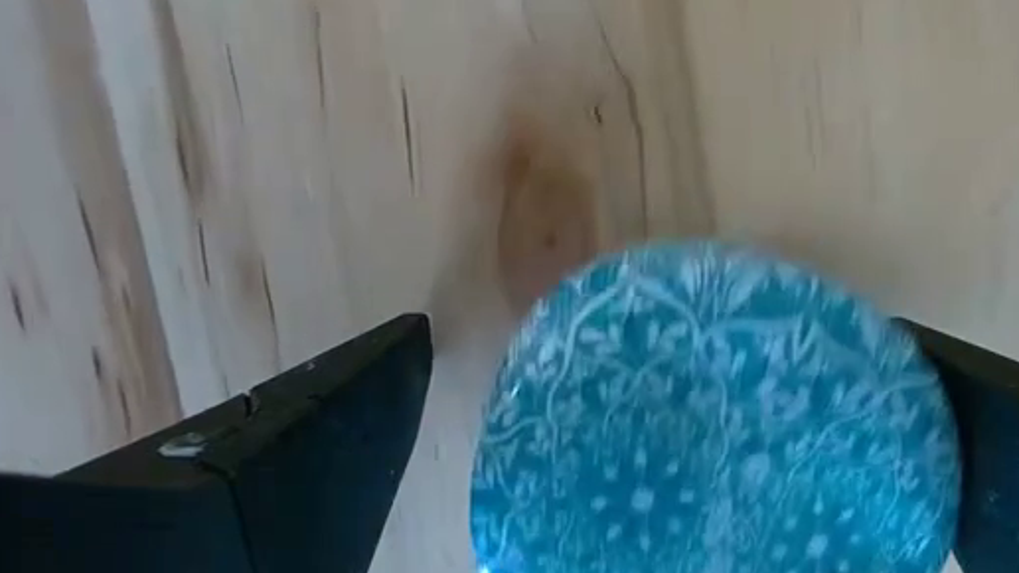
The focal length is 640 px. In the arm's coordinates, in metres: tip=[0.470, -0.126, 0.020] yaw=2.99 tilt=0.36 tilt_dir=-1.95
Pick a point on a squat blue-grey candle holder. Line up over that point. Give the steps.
Squat blue-grey candle holder: at (719, 429)
Spot straight below the gripper: (654, 358)
Offset right in the picture ≈ 0.000 m
Offset up in the picture ≈ -0.002 m
Picture right, in the arm's axes = (cos(yaw), sin(yaw)) = (cos(2.99), sin(2.99)) = (-0.989, 0.151)
Picture up, in the arm's axes = (-sin(yaw), cos(yaw)) = (-0.151, -0.989)
Move = offset right × picture right + offset up × picture up = 0.000 × (-0.989, 0.151) + (-0.002) × (-0.151, -0.989) = (0.000, 0.002) m
Target = tip + move = (0.470, -0.126) + (0.000, 0.002) = (0.470, -0.124) m
Length of the move = √(0.000² + 0.002²) = 0.002 m
Lined up before moving (within 0.02 m)? 0.002 < 0.02, so yes
